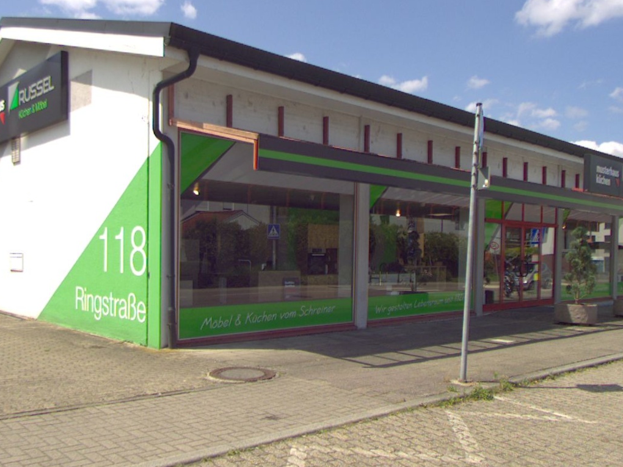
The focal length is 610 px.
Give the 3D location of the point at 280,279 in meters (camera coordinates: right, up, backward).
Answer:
(-0.57, -0.82, -11.00)

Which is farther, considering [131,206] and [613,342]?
[613,342]

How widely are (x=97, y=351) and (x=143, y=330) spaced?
84 centimetres

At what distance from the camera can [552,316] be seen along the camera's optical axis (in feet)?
48.9

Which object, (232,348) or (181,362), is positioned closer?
(181,362)

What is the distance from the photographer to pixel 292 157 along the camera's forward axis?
774 cm

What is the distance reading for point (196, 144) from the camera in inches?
363

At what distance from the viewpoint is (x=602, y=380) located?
765cm

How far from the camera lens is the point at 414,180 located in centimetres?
964

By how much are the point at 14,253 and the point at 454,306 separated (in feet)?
33.1

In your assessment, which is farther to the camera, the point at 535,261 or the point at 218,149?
the point at 535,261

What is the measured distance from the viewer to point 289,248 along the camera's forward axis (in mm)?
13883

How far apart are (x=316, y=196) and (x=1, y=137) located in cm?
715

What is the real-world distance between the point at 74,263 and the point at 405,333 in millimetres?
6153

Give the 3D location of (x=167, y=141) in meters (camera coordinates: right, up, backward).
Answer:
(-2.09, 1.29, -8.65)

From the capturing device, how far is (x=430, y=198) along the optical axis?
542 inches

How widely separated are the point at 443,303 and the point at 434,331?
263 centimetres

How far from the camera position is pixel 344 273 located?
12.1 meters

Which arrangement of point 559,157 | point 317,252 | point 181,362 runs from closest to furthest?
point 181,362
point 317,252
point 559,157

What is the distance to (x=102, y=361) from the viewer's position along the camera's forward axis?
739cm

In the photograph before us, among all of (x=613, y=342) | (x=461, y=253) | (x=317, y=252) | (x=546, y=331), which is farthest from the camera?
(x=461, y=253)

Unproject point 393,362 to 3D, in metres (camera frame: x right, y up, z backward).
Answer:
(1.04, -1.59, -7.84)

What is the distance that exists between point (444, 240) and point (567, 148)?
7135mm
